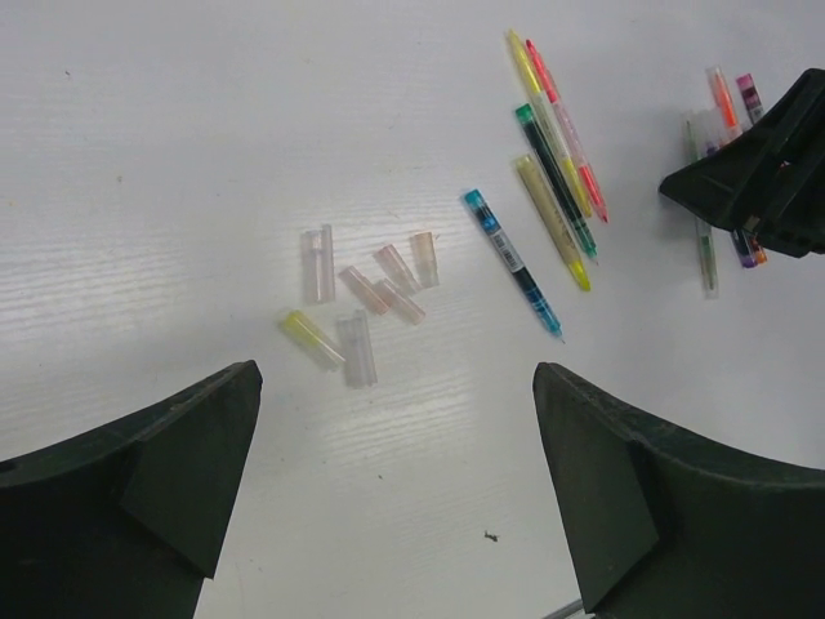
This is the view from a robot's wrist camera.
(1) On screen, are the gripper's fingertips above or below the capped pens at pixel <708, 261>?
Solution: Below
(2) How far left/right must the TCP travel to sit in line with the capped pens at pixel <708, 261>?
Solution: 24.7 cm right
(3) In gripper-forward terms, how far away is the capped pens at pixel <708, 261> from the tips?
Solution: Around 21.3 cm
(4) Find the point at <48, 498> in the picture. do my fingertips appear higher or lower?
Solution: Higher
